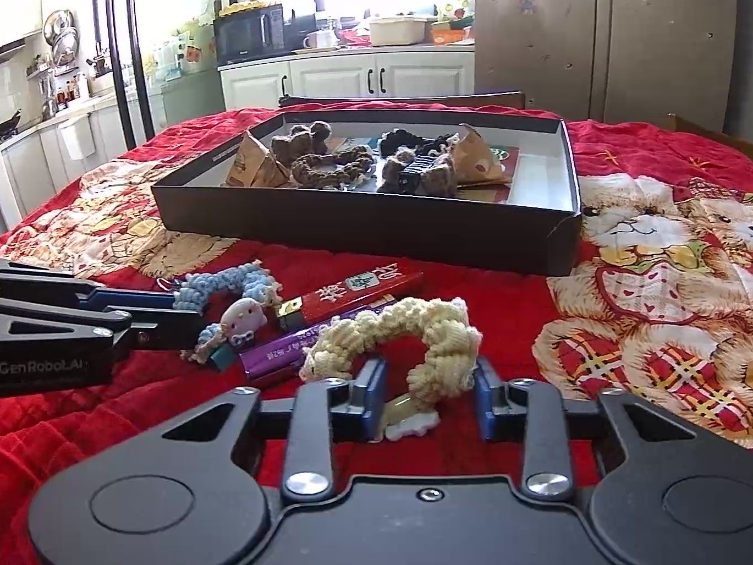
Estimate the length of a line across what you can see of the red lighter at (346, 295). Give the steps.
True size ~ 7.7 cm
Edge pixels: (279, 318), (418, 272)
Apparent size = sqrt((418 - 279)**2 + (318 - 272)**2) = 146 px
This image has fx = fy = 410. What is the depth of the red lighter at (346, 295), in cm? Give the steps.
Distance from the camera = focal length * true size / apparent size = 410 * 7.7 / 146 = 21.6 cm
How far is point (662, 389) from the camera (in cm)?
15.3
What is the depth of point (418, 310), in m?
0.140
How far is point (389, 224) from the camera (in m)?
0.234
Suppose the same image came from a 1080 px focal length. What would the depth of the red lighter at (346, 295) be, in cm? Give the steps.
Distance from the camera = focal length * true size / apparent size = 1080 * 7.7 / 146 = 57.0 cm
